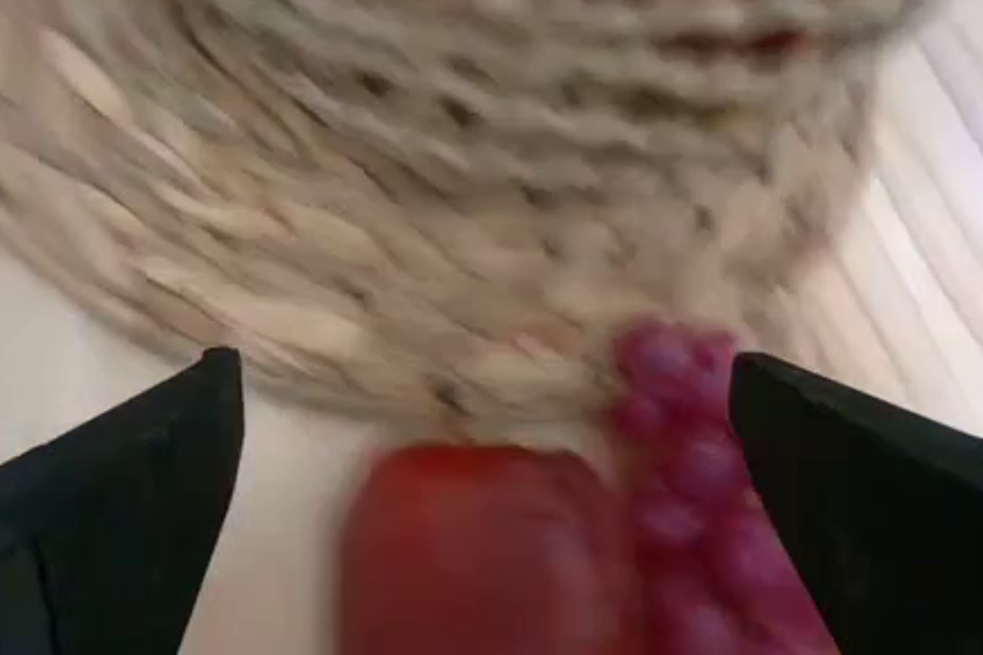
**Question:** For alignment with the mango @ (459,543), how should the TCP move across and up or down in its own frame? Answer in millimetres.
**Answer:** Left by 5 mm, down by 50 mm.

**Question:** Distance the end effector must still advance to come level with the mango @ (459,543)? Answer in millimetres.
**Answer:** Approximately 21 mm.

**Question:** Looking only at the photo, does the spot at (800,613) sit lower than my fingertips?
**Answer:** Yes.

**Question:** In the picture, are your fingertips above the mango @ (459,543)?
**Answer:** Yes.

